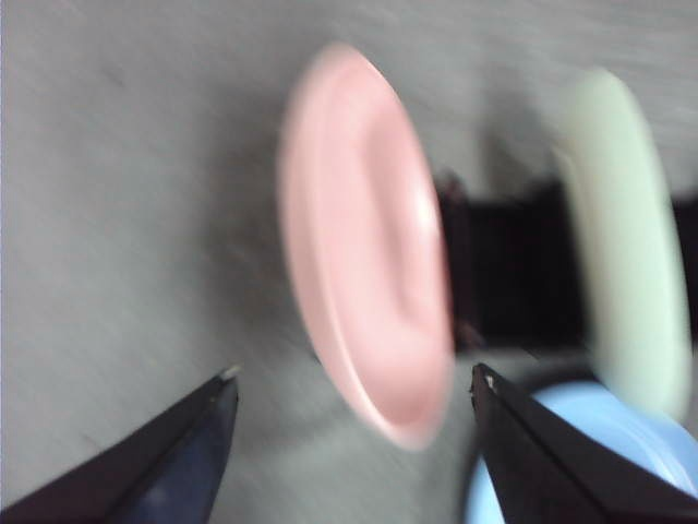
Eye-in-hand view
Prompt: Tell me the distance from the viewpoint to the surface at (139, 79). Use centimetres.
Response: About 36.1 centimetres from the camera.

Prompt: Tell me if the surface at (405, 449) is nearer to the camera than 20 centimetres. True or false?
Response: false

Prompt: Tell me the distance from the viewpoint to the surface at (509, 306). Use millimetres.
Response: Looks like 366 millimetres.

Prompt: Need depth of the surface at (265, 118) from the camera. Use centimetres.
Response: Close to 37.5 centimetres.

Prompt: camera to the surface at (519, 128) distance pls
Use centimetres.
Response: That's 42.1 centimetres.

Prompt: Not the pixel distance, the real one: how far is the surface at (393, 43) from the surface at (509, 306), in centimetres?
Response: My estimate is 23.5 centimetres.

